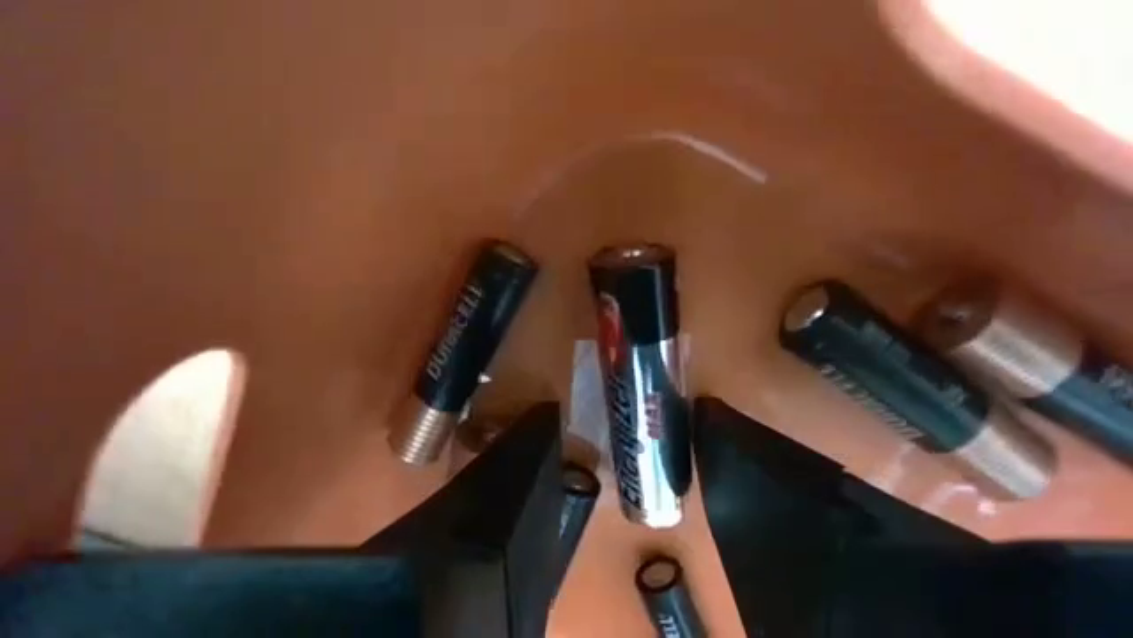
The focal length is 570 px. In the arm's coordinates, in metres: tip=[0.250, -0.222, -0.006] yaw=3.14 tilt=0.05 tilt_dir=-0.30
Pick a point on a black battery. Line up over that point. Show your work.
Black battery: at (641, 383)
Going straight down, the gripper lands at: (625, 421)
Gap right in the image ≈ 0.001 m
Gap up in the image ≈ 0.014 m
Image right, in the arm's axes = (cos(yaw), sin(yaw)) = (cos(3.14), sin(3.14)) = (-1.000, 0.002)
Image up, in the arm's axes = (-sin(yaw), cos(yaw)) = (-0.002, -1.000)
Move = gap right · image right + gap up · image up = 0.001 · (-1.000, 0.002) + 0.014 · (-0.002, -1.000) = (-0.001, -0.014) m
New position = tip + move = (0.250, -0.222) + (-0.001, -0.014) = (0.249, -0.236) m
Length of the move = √((-0.001)² + (-0.014)²) = 0.014 m
Lined up already (within 0.02 m)? 0.014 < 0.02, so yes
